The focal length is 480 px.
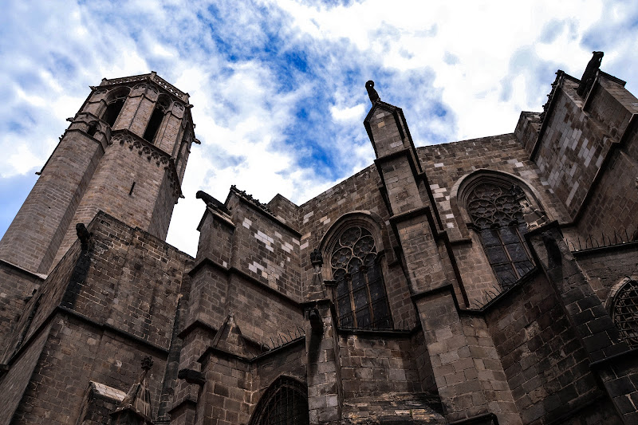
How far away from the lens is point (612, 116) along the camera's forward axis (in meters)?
9.05

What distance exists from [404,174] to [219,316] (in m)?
4.43

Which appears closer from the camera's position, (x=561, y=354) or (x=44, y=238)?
(x=561, y=354)

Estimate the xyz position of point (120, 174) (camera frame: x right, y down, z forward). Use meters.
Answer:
(-7.98, -1.54, 19.30)

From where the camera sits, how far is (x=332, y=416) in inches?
237

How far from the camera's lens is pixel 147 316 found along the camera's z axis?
38.3ft

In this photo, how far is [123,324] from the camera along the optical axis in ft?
36.0

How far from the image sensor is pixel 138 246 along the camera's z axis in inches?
506

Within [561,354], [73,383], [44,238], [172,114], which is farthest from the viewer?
[172,114]

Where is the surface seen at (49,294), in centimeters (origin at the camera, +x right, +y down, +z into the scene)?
(-655, 199, 1166)

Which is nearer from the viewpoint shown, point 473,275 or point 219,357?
point 219,357

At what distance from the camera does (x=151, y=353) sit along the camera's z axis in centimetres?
1101

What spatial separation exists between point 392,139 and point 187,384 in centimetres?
614

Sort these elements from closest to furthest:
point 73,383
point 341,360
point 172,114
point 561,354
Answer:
point 561,354 → point 341,360 → point 73,383 → point 172,114

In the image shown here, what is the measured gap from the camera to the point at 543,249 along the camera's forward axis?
21.3ft

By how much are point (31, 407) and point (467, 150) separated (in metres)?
11.1

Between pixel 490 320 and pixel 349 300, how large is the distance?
170 inches

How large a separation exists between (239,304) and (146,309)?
3.48m

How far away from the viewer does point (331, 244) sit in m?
12.5

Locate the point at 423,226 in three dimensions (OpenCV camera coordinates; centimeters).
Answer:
(174, 23, 805)

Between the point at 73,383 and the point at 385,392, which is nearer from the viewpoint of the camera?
the point at 385,392

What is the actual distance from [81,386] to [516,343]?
26.5 feet

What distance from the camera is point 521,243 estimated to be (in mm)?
10172
